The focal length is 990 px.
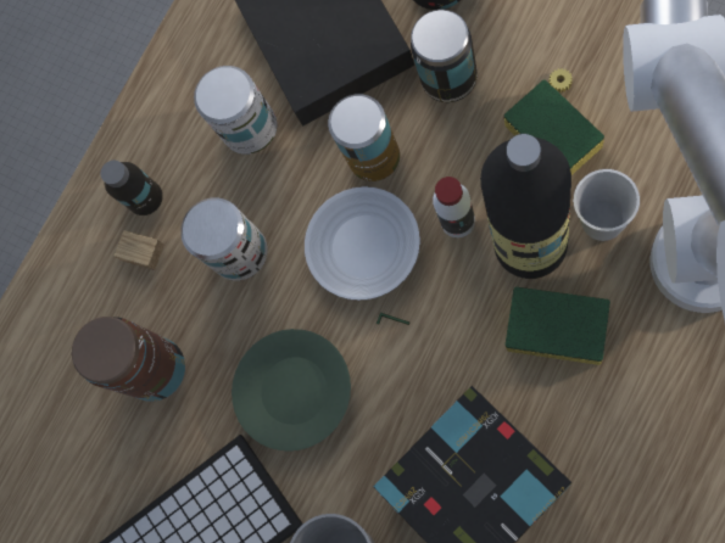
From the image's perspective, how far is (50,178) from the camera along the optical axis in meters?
2.328

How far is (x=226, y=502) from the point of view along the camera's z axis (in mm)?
1155

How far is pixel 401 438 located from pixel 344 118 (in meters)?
0.374

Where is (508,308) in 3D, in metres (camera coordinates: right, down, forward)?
(0.172, 0.044, 1.166)

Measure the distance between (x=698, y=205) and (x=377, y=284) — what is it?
1.260 ft

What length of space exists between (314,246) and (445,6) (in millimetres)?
352

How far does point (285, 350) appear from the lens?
1.194 meters

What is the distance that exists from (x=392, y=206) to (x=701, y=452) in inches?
17.90

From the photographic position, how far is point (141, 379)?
1113mm

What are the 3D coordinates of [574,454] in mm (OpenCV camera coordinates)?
(239, 207, 1112)

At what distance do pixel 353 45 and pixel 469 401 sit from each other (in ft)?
1.557

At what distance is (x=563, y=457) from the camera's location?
1.114m

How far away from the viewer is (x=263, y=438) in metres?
1.165

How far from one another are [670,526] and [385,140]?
1.755 feet

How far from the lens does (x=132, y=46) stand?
237.4 centimetres

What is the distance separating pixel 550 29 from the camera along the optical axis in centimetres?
124.2

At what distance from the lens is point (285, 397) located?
1.186 meters

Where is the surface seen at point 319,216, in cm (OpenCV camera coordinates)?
(-5.2, -6.8, 121.8)
